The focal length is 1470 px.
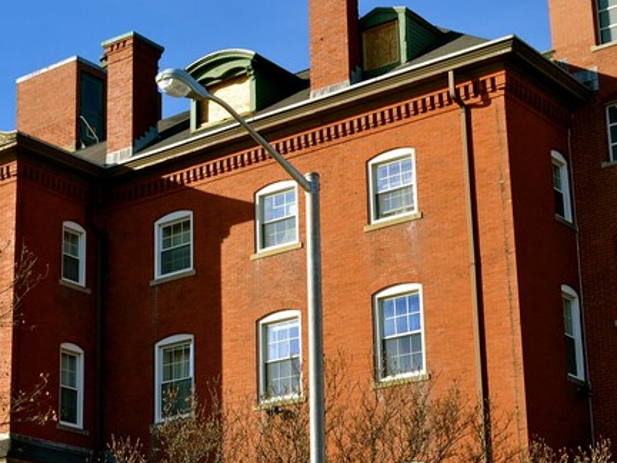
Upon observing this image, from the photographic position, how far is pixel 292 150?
32.3m

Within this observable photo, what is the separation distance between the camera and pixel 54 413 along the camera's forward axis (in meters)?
31.3

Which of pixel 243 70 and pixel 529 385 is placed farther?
pixel 243 70

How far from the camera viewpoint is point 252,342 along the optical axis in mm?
31347

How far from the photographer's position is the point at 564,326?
3055cm

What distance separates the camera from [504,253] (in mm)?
28736

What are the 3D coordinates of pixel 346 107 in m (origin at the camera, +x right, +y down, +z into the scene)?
(0.77, -2.60, 31.61)

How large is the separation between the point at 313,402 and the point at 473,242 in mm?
12821

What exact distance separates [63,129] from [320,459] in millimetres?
23758

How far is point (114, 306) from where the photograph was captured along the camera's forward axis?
111 ft

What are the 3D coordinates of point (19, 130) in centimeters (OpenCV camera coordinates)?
(-718, -253, 3617)

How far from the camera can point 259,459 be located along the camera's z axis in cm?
2396

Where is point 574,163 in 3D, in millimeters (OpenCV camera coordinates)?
(5649, -1422, 32454)

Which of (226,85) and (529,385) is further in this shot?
(226,85)

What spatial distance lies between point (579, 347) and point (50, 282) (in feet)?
38.1

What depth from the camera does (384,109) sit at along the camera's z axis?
3123 cm

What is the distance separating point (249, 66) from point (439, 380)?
9.91 meters

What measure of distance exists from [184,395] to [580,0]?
40.2 feet

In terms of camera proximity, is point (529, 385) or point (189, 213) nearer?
point (529, 385)

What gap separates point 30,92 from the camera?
39.6 meters

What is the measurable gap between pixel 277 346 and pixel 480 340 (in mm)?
4881
